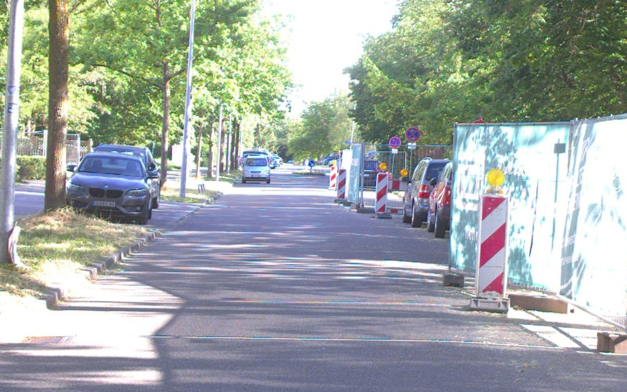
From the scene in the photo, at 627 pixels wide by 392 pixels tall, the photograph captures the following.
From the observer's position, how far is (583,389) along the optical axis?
11245 mm

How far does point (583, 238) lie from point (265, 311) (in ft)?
10.5

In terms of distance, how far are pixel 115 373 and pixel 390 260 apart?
514 inches

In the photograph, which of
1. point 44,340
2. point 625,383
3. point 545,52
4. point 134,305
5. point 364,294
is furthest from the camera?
point 545,52

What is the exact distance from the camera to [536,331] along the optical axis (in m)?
14.9

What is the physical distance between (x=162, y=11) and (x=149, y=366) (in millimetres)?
46057

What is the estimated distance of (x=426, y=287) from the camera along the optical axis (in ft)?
64.1

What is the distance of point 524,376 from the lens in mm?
11759

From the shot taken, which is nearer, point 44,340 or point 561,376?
point 561,376

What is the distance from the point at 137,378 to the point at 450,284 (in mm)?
9265

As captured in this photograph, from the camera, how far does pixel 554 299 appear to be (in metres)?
17.1

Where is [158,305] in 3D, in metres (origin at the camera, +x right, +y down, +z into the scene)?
(-1.57, 1.10, 16.68)

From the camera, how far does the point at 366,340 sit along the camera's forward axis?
13803 millimetres

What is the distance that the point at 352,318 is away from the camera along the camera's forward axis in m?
15.7

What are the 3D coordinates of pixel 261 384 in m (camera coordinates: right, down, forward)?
(-0.35, 1.27, 11.17)

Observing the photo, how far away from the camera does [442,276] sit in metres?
21.5

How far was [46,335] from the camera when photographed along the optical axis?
549 inches

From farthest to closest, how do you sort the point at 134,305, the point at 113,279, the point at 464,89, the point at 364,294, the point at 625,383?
the point at 464,89, the point at 113,279, the point at 364,294, the point at 134,305, the point at 625,383

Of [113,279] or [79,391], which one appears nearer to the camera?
[79,391]

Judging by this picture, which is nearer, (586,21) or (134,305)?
(134,305)

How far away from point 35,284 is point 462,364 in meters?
6.10

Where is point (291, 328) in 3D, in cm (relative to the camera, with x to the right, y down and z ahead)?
(-20, 118, 1471)

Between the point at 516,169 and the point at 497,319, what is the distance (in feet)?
10.4
